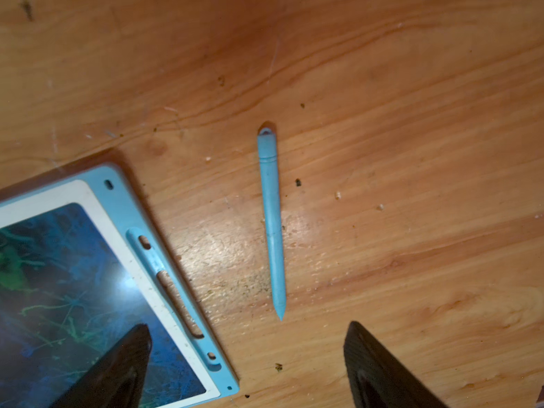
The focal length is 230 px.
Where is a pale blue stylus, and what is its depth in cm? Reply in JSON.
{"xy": [267, 153], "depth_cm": 11.4}
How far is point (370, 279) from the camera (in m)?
0.156
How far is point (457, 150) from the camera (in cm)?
12.5
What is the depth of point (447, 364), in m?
0.200
